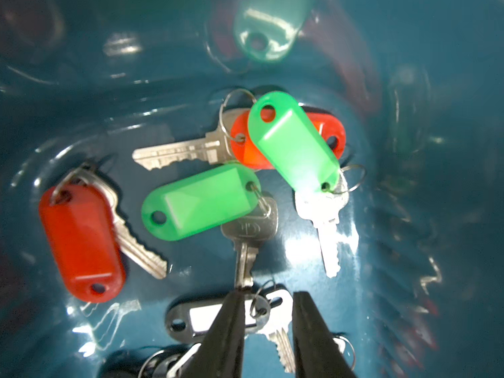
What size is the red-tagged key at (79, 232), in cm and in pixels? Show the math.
True size ≈ 4.8 cm
Edge pixels: (68, 184), (96, 302)
Apparent size = √((96 − 68)² + (302 − 184)²) = 121 px
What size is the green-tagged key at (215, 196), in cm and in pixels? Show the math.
True size ≈ 4.9 cm
Edge pixels: (143, 222), (258, 182)
Apparent size = √((258 − 143)² + (222 − 182)²) = 122 px
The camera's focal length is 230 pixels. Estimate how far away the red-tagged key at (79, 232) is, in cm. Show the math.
Depth = focal length × true size / apparent size = 230 × 4.8 / 121 = 9.1 cm
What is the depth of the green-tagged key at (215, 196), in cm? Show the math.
Depth = focal length × true size / apparent size = 230 × 4.9 / 122 = 9.2 cm
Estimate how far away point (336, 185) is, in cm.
10.0
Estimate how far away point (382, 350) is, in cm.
12.3
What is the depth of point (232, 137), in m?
0.087
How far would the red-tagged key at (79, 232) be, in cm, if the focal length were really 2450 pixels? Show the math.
Depth = focal length × true size / apparent size = 2450 × 4.8 / 121 = 97.2 cm
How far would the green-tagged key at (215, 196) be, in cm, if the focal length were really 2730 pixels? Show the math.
Depth = focal length × true size / apparent size = 2730 × 4.9 / 122 = 109.6 cm
